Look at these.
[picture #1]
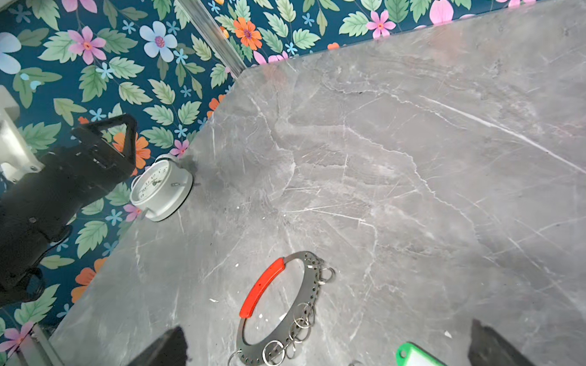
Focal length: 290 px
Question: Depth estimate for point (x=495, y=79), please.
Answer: 14.1in.

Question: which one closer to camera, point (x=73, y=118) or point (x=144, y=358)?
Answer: Point (x=144, y=358).

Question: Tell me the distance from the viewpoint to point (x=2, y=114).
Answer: 12.6in.

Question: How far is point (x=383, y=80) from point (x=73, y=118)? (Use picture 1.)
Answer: 25.2in.

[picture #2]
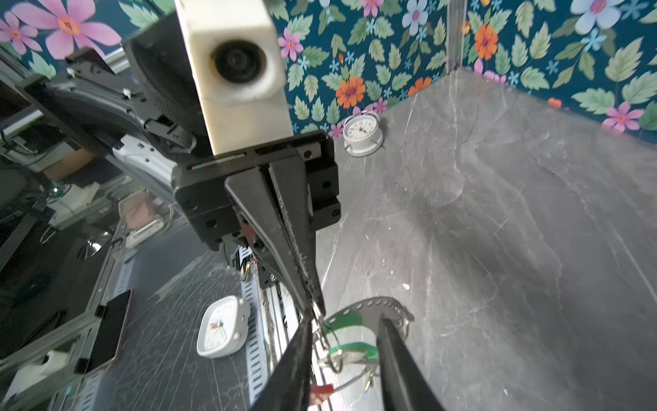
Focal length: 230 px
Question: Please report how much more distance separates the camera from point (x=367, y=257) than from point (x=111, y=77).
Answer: 7.6in.

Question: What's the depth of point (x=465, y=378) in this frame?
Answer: 12.6in.

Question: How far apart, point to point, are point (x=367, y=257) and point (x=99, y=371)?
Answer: 24.7in.

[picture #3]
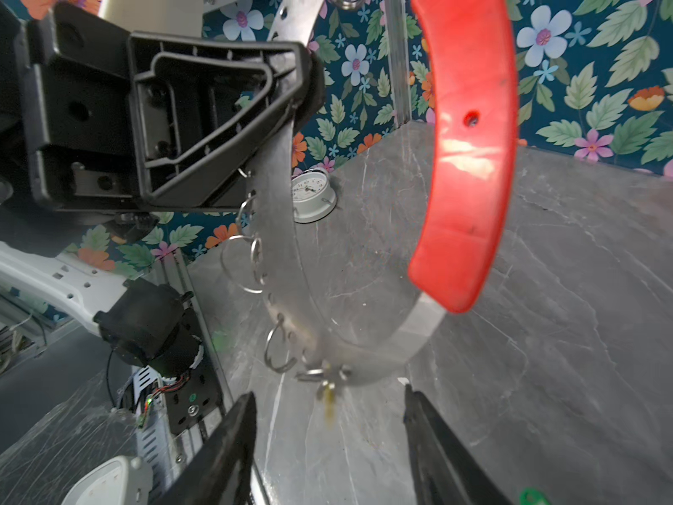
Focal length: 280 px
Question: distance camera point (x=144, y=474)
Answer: 2.4in.

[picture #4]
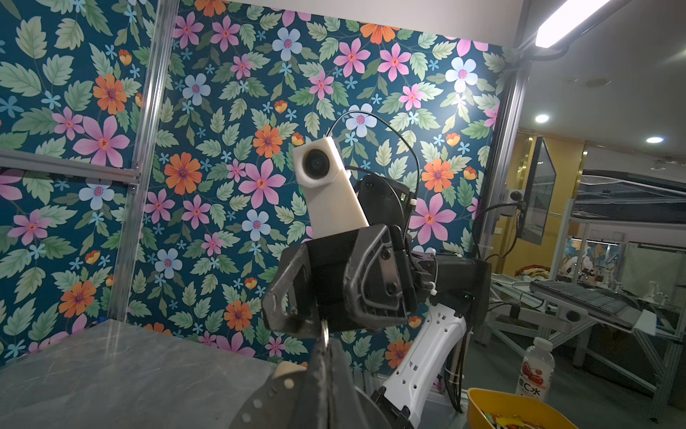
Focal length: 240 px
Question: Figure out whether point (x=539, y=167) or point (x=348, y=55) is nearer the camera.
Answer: Point (x=539, y=167).

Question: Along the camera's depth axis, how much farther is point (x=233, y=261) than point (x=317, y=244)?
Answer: 21.3in.

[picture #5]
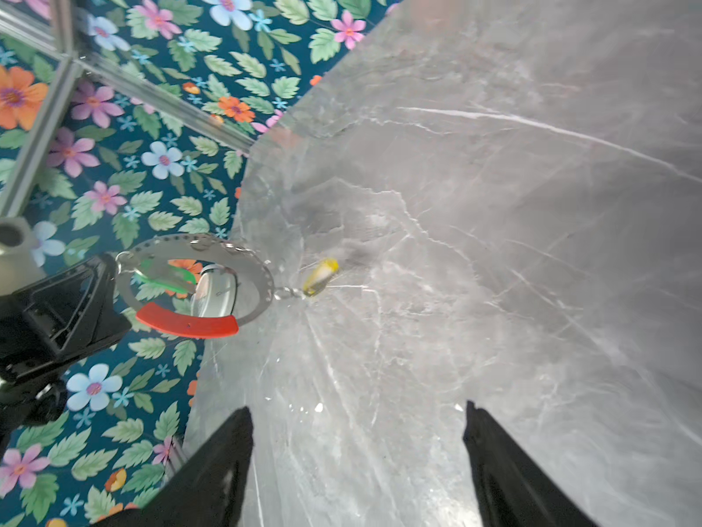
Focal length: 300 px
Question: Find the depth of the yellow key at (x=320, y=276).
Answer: 15.3in.

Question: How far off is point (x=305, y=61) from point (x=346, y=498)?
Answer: 25.8in.

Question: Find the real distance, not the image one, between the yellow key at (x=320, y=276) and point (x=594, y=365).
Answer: 11.3in.

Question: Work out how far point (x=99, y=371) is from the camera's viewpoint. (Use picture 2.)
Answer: 19.7in.

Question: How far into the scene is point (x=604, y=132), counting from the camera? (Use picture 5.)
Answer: 7.3in.

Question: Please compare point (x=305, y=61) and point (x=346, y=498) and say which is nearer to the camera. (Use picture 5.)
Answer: Point (x=346, y=498).

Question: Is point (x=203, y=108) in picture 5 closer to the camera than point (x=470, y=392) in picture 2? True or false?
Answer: False.

